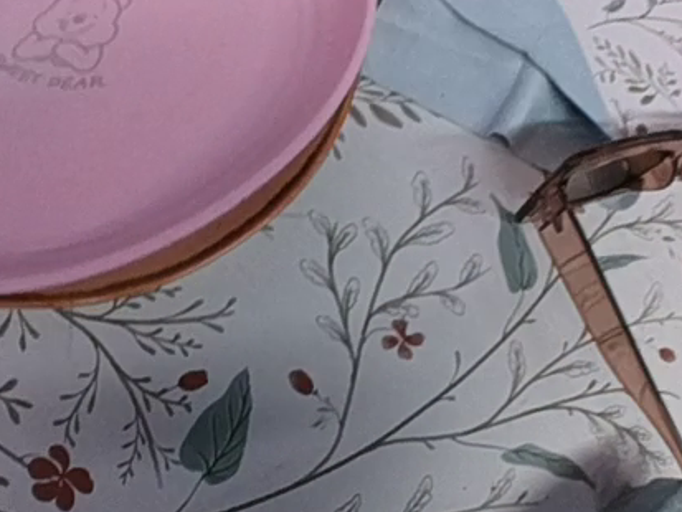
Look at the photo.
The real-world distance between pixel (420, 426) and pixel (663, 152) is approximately 0.12 m.
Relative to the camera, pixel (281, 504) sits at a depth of 0.14 m.
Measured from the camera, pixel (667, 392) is 0.17 m away.
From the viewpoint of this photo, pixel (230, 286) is 0.16 m away.
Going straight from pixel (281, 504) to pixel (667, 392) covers 0.14 m.
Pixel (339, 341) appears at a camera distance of 0.16 m.
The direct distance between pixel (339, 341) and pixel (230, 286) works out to 0.04 m.
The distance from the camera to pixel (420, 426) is 0.16 m.
